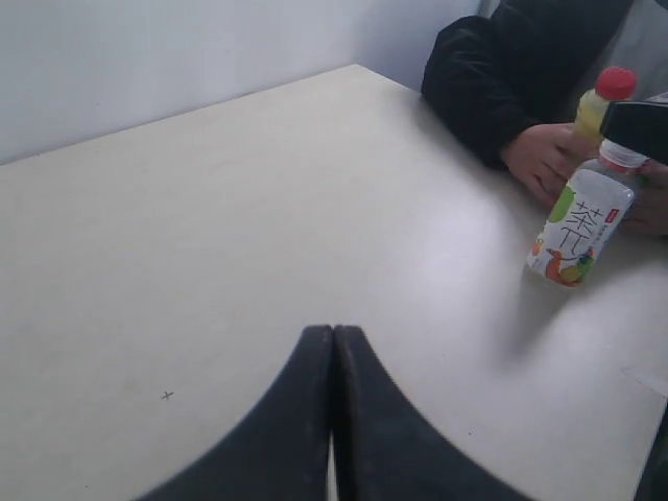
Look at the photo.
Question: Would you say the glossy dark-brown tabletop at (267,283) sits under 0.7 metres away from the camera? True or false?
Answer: Not found.

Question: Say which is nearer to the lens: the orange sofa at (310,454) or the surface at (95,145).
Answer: Not in the image.

Question: From where this photo was taken, how far away is the surface at (399,295) (m)? No need to be exact. Number only.
Answer: 0.52

Question: Depth of the surface at (408,154) from the viewer (m)? No need to be exact. Number only.
Answer: 0.76

Question: Find the pale matte table. Give the pixel, then the depth in m.
Answer: (210,240), 0.55 metres

